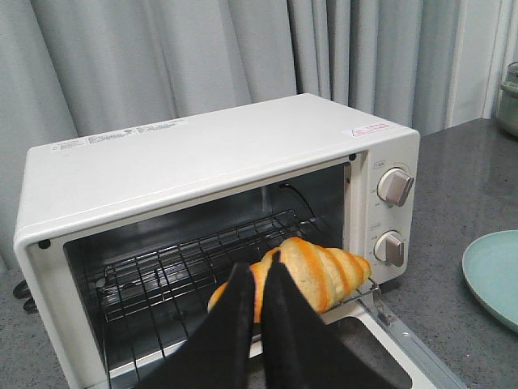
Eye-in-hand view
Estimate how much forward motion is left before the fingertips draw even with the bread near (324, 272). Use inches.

7.6 inches

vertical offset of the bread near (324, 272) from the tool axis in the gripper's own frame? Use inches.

Down by 4.8 inches

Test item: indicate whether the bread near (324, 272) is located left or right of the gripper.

Right

